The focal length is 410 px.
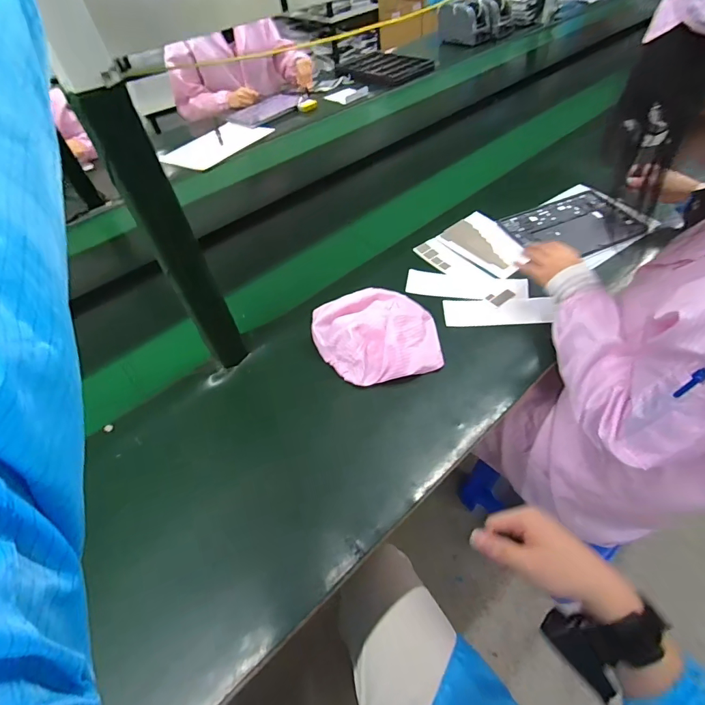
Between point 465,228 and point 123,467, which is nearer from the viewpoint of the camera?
point 123,467

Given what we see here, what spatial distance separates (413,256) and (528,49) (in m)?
1.736

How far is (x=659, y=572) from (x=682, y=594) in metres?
0.059

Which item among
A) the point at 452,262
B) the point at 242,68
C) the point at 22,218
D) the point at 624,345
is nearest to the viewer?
the point at 22,218

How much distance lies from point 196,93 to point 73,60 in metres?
1.392

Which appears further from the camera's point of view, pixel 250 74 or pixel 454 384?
pixel 250 74

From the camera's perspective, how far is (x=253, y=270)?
1.025 m

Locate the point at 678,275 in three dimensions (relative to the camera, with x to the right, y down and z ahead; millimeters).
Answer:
(401, -96, 472)

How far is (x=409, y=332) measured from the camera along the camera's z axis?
2.124 feet

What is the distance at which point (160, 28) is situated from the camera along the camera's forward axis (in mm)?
419

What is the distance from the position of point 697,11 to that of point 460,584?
1149mm

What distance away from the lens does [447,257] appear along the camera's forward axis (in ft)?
2.602

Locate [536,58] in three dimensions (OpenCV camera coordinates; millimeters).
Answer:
(864, -1377, 1796)

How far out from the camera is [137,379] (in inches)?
27.92

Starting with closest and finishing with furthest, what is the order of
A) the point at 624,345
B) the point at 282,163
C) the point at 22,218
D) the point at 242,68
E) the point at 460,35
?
the point at 22,218 < the point at 624,345 < the point at 282,163 < the point at 242,68 < the point at 460,35

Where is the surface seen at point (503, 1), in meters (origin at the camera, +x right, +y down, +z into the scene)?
(0.673, -1.556, 1.698)

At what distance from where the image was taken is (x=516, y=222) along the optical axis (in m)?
0.837

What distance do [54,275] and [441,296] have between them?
636mm

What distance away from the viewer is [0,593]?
127mm

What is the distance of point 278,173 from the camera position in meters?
1.301

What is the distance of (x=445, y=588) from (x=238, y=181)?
127.3 centimetres

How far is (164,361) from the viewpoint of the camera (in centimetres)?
73.9

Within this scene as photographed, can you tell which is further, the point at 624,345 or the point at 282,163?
the point at 282,163
